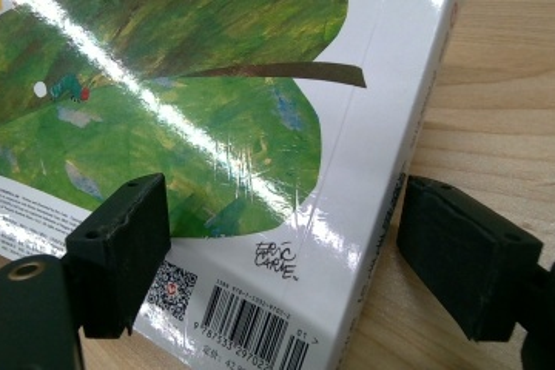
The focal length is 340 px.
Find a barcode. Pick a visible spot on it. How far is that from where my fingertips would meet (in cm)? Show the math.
Where the fingertips would meet: at (283, 204), depth ≈ 11.2 cm
Barcode: at (236, 318), depth ≈ 8.2 cm
Forward = object depth - fingertip depth = 8.2 - 11.2 = -3.0 cm
Right of the fingertips ≈ -1.4 cm
Down from the fingertips ≈ 2.6 cm
Distance = √(forward² + right² + down²) = √((-3.0)² + (-1.4)² + 2.6²) = 4.2 cm
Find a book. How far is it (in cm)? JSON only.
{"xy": [256, 96], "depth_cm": 9.1}
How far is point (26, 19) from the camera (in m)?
0.124
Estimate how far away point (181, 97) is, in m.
0.100
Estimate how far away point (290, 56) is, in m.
0.091
